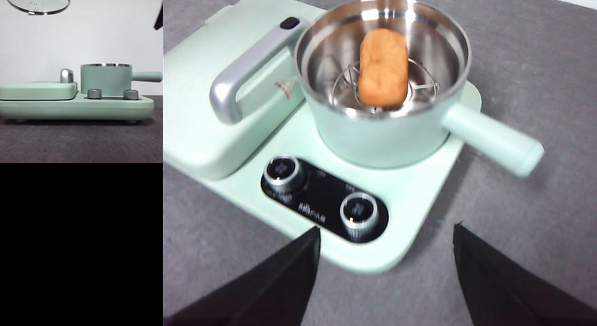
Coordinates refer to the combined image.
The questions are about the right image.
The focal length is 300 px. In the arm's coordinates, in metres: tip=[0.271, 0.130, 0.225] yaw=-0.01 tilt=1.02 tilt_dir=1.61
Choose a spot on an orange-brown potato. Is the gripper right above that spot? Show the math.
Orange-brown potato: at (381, 66)
Where the gripper would land: (401, 325)
Offset right in the picture ≈ -0.009 m
Offset up in the picture ≈ 0.179 m
Picture right, in the arm's axes = (cos(yaw), sin(yaw)) = (cos(-0.01), sin(-0.01)) = (1.000, -0.010)
Picture up, in the arm's axes = (-sin(yaw), cos(yaw)) = (0.010, 1.000)
Move = offset right × picture right + offset up × picture up = -0.009 × (1.000, -0.010) + 0.179 × (0.010, 1.000) = (-0.007, 0.179) m
Goal = tip + move = (0.271, 0.130) + (-0.007, 0.179) = (0.264, 0.309) m
Distance to move = √((-0.007)² + 0.179²) = 0.179 m
Lined up (within 0.02 m)? 0.179 ≥ 0.02, so no
